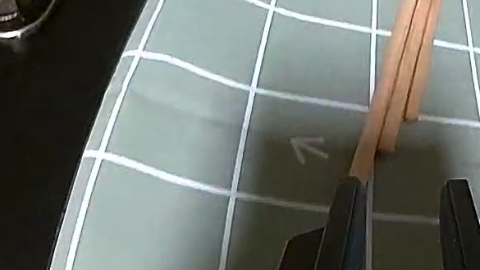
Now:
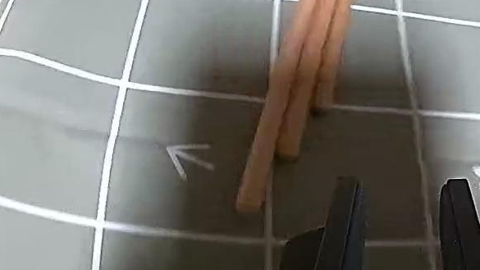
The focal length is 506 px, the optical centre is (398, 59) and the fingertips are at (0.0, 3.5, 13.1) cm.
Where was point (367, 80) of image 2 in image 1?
[445, 98]
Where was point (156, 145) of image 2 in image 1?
[280, 137]
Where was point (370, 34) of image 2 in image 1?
[447, 64]
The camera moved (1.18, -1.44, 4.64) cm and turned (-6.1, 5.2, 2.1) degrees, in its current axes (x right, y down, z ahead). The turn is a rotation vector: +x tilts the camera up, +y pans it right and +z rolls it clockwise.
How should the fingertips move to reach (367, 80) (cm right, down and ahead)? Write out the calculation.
In image 1: (445, 98)
Lens distortion: small
With the camera's turn undone = (445, 98) rotated by (6.1, -5.2, -2.1) degrees = (399, 43)
Parallax in y = 43 - 80 = -37 px
Pixels from centre = 43 - 59 = -16 px
Depth = (focal length * move down - pixels from centre * move ahead) / parallax = (506 * (-1.44) - (-16) * 4.64) / (-37) = (-728.64 - (-74.24)) / (-37) = -654.4 / (-37) = 17.7 cm
Right of the camera = (x - centre x) * depth / focal length = (367 - 398) * 17.7 / 506 = -1.1 cm
Down from the camera = (y - centre y) * depth / focal length = (80 - 59) * 17.7 / 506 = 0.7 cm
Offset = (right, down, depth) - fingertips = (-1.1, 0.7, 17.7) - (0.0, 3.5, 13.1) = (-1.1, -2.8, 4.6) cm
Between the fingers? no
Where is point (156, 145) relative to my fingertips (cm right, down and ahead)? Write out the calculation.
In image 1: (280, 137)
Lens distortion: too large to triangulate
Estimated depth: about 13.9 cm
Right of the camera: about -7.3 cm
Down from the camera: about 2.6 cm
Offset = (right, down, depth) - fingertips = (-7.3, 2.6, 13.9) - (0.0, 3.5, 13.1) = (-7.3, -0.9, 0.8) cm
Between the fingers? no
